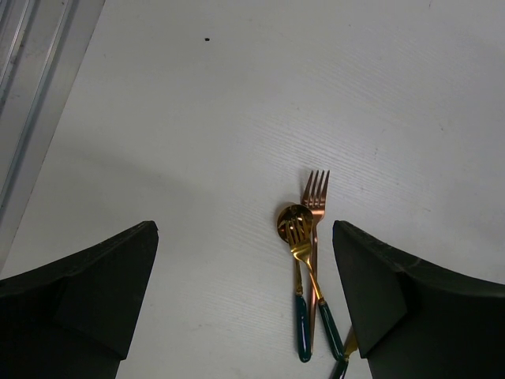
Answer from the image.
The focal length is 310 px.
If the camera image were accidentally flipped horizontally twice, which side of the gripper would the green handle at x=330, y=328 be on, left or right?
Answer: right
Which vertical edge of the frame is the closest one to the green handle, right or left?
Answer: right
